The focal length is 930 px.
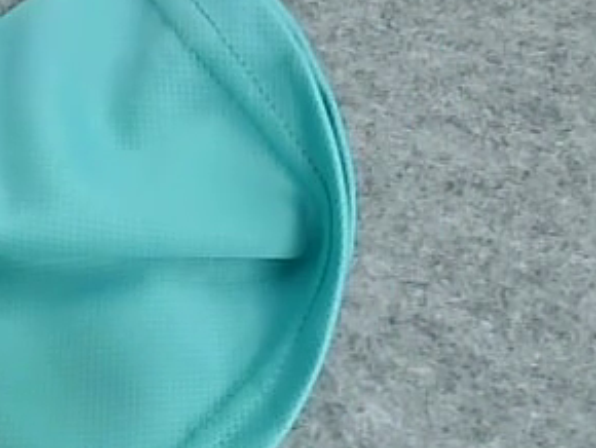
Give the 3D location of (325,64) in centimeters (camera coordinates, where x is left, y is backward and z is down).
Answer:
(-0.7, -26.1, -4.3)

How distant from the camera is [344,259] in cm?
21.9

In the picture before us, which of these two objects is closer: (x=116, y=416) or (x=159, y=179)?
(x=116, y=416)

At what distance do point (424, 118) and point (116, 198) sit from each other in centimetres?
9.2

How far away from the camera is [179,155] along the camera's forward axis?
0.735 ft

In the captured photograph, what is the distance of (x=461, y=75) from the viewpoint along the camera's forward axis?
0.882 feet

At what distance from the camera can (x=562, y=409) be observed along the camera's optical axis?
22.4 centimetres

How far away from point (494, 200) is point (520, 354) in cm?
4.3

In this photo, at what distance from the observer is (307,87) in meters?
0.23

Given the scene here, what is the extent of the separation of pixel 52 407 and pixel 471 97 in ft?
0.47

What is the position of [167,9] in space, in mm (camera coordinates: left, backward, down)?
(34, -243, -55)

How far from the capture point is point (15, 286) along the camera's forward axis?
0.658 feet

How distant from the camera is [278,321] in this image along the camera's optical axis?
0.700ft

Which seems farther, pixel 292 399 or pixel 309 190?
pixel 309 190

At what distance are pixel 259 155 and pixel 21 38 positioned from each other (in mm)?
64

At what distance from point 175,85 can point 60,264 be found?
0.06 metres

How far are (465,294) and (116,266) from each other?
0.09 m

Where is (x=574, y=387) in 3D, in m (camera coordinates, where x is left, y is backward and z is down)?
(-0.065, -0.227, 0.039)

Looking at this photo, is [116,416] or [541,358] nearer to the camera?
[116,416]

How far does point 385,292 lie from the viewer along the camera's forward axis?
0.23 m

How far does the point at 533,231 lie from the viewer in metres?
0.25
